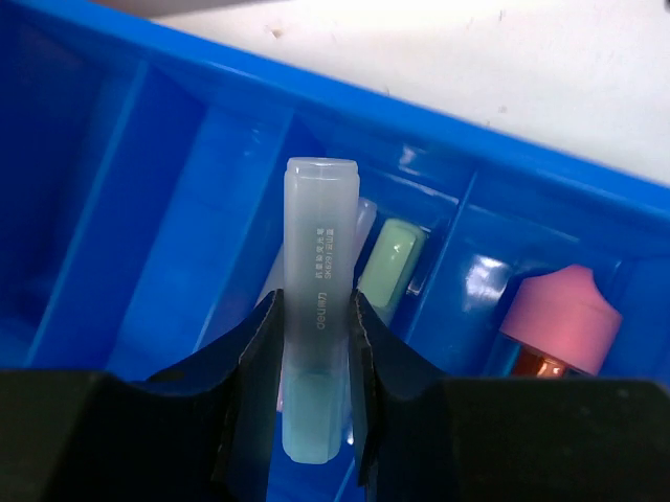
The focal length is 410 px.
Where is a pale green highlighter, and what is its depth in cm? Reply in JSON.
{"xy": [389, 261], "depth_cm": 20.1}
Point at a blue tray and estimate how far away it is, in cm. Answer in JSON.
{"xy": [157, 158], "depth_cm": 23.2}
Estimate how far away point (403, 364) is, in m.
0.08
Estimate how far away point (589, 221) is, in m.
0.16
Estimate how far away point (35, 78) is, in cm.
23.3
